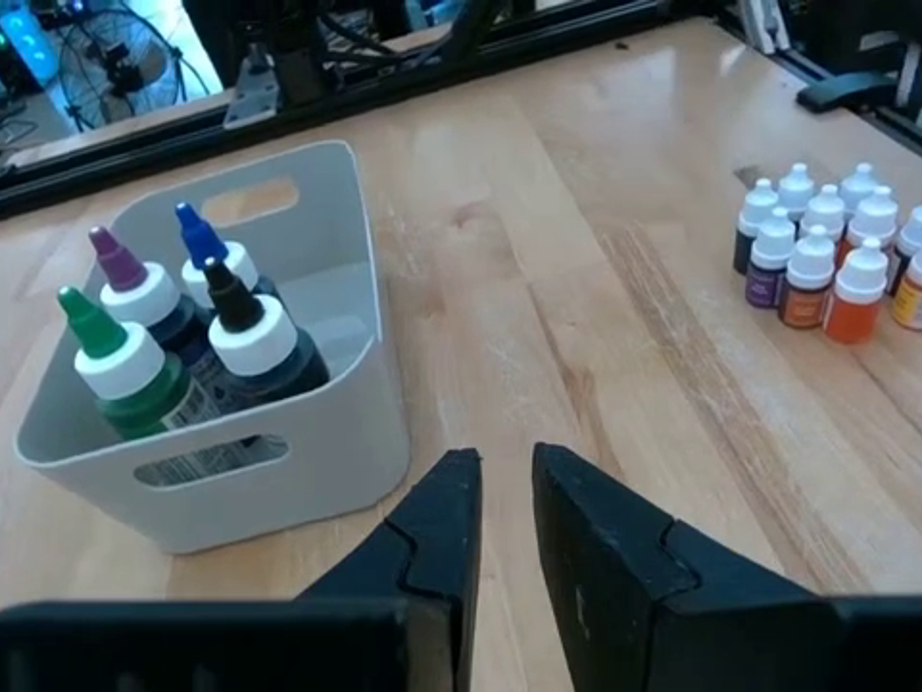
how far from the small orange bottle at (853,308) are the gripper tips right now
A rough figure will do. approx 22cm
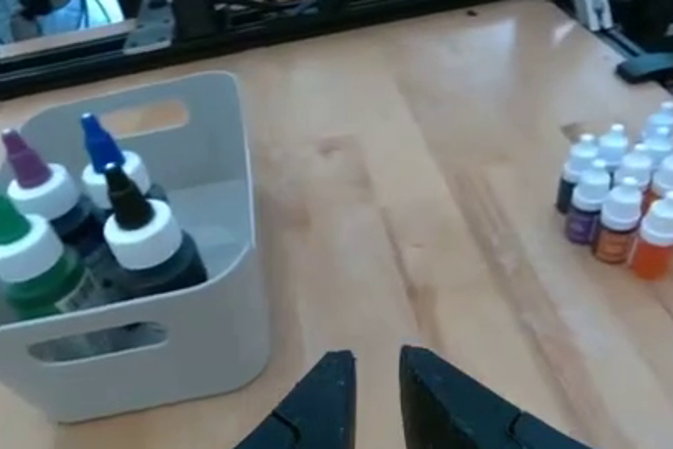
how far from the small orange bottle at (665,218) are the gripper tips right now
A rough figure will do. approx 21cm
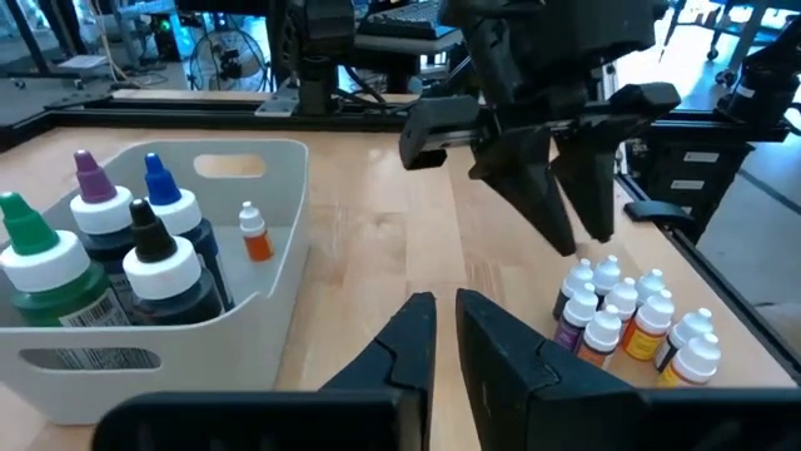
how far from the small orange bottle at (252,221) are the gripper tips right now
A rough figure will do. approx 23cm
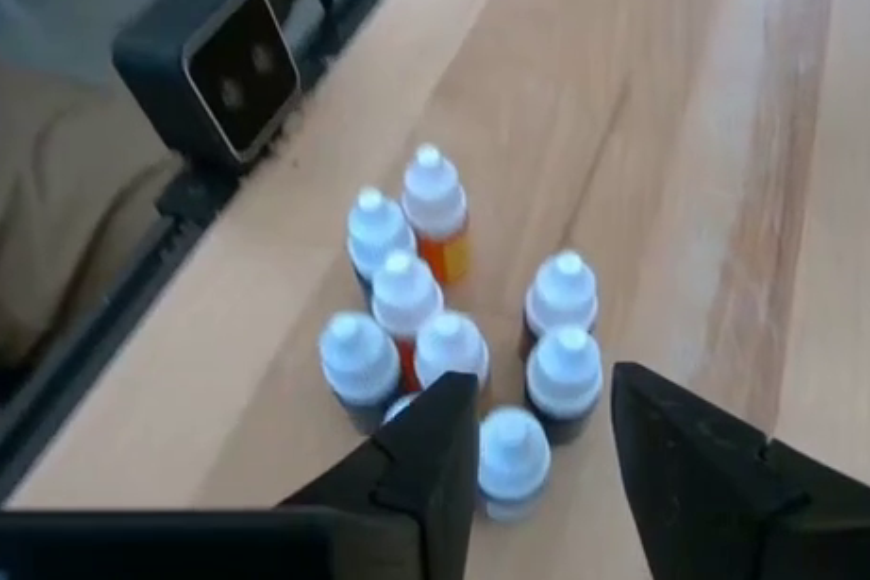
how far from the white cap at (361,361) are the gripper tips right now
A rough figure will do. approx 5cm
